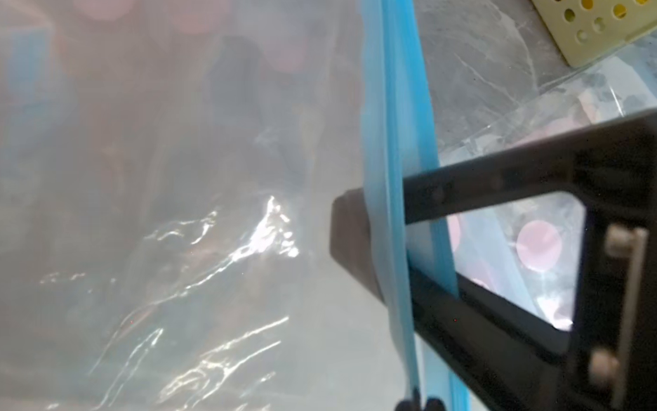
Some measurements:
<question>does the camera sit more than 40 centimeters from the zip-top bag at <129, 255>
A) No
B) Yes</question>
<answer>A)</answer>
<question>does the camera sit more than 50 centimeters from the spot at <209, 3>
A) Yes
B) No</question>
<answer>B)</answer>
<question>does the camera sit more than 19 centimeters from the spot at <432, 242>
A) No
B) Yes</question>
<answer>A)</answer>
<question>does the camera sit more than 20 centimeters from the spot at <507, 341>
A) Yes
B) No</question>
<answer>B)</answer>
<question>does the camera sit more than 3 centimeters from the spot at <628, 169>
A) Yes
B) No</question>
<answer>A)</answer>
